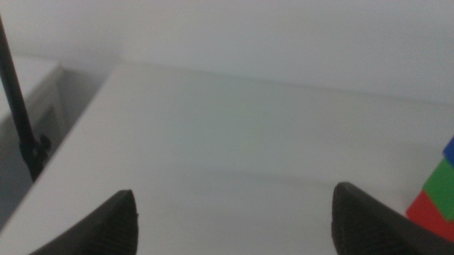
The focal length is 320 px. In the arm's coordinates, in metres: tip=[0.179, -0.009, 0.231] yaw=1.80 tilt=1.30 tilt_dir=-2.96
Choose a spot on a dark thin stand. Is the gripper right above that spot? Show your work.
Dark thin stand: pixel (20, 134)
Where the gripper would land: below the image
Gap right in the image ≈ -0.257 m
Gap up in the image ≈ 0.277 m
Image right, in the arm's axes = (cos(yaw), sin(yaw)) = (cos(1.80), sin(1.80)) = (-0.227, 0.974)
Image up, in the arm's axes = (-sin(yaw), cos(yaw)) = (-0.974, -0.227)
Move = gap right × image right + gap up × image up = -0.257 × (-0.227, 0.974) + 0.277 × (-0.974, -0.227) = (-0.211, -0.313) m
Target = tip + move = (0.179, -0.009) + (-0.211, -0.313) = (-0.032, -0.322) m
Length of the move = √((-0.211)² + (-0.313)²) = 0.377 m
Lined up (within 0.02 m)? 0.377 ≥ 0.02, so no
